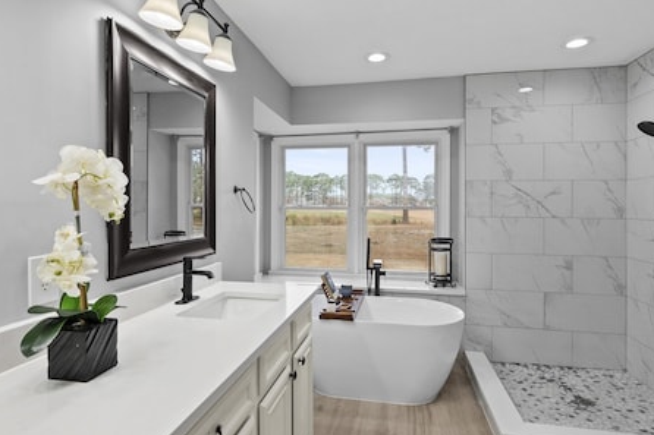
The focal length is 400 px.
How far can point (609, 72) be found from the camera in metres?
3.21

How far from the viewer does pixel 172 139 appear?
1.77 meters

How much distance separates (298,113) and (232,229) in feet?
5.47

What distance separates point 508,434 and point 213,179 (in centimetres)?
209

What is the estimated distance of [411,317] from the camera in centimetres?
332

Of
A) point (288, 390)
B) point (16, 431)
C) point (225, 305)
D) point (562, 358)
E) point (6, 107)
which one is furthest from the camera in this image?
point (562, 358)

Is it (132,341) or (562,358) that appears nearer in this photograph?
(132,341)

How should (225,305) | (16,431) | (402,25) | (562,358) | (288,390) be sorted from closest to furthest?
(16,431) → (288,390) → (225,305) → (402,25) → (562,358)

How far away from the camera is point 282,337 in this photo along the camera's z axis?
57.5 inches

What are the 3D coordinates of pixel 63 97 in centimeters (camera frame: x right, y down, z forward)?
(-79, -36, 121)

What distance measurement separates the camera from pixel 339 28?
2.52 m

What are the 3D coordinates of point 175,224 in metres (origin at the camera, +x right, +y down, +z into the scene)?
(-0.68, 0.04, 1.79)

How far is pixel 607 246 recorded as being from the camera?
3.17 m

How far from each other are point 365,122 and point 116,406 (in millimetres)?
3161

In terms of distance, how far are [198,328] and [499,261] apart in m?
2.76

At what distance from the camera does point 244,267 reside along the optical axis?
8.30ft

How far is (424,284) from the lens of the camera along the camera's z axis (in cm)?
362

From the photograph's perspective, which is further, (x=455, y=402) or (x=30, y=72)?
(x=455, y=402)

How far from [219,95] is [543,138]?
2556 millimetres

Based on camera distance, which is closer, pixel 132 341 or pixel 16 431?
pixel 16 431

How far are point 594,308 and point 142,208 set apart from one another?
3343 millimetres

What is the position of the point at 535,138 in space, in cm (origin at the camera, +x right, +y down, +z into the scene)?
(168, -63, 331)

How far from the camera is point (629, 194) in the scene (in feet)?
10.2
